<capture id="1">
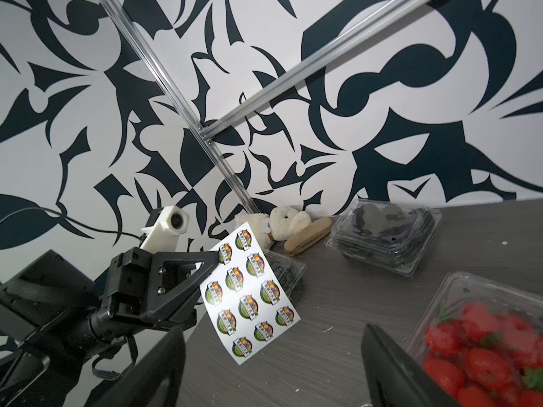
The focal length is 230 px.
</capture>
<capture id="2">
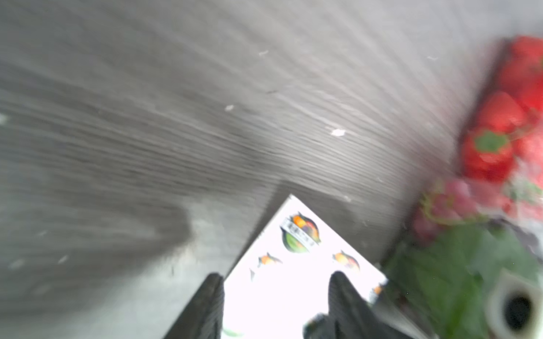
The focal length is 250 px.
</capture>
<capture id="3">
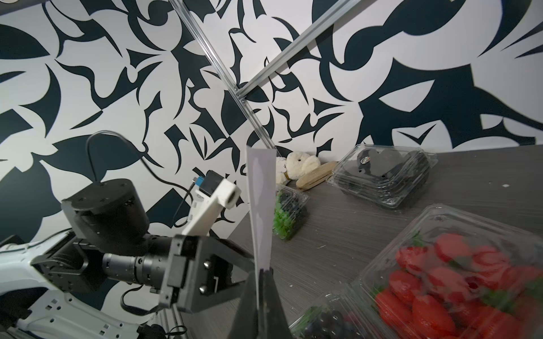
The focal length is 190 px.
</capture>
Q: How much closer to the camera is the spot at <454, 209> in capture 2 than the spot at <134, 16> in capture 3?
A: 47.7 centimeters
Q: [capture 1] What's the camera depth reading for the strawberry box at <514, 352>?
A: 25.3 centimeters
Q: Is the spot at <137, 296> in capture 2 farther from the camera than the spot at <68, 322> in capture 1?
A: no
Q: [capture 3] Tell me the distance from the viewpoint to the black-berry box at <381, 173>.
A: 42.5 centimeters
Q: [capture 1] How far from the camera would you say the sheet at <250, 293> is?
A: 21.8 centimeters
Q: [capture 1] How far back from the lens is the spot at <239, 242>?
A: 23.7 centimeters
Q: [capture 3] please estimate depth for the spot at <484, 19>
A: 33.2 centimeters
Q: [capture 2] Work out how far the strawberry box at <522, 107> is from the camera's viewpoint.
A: 22.8 centimeters
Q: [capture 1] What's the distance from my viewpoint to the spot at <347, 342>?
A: 42.0 centimeters
